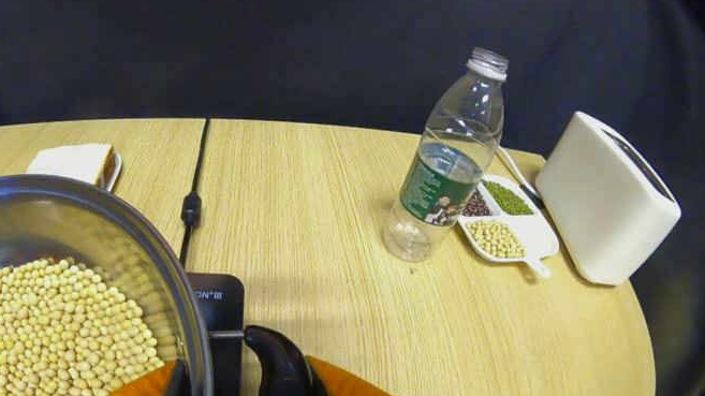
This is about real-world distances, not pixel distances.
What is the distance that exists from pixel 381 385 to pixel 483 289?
0.151m

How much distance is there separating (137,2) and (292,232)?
15.67 inches

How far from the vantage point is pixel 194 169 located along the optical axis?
0.347 metres

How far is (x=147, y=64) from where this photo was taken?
0.394 metres

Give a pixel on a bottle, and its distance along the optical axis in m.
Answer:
(444, 160), 0.251 m

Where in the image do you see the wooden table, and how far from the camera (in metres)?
(353, 294), 0.277 metres

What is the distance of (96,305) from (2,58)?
522mm

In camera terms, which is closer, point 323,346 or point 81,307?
point 81,307

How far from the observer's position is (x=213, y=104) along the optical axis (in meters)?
0.470

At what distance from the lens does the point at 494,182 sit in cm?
44.7

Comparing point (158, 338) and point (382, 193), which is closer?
point (158, 338)

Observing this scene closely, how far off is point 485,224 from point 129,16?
532mm

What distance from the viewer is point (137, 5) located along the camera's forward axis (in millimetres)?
327

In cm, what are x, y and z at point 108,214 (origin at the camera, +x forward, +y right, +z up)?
(14.0, -12.0, -0.8)

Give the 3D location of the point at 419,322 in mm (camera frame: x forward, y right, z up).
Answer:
(269, 62, -113)

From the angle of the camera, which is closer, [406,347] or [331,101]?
[406,347]

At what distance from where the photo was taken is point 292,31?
1.393 ft

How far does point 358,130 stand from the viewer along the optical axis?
0.509 m

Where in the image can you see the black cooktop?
(219,305)

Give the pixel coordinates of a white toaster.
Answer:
(605, 198)

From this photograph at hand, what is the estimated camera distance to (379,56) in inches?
19.05

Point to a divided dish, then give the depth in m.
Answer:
(503, 224), 0.369 m
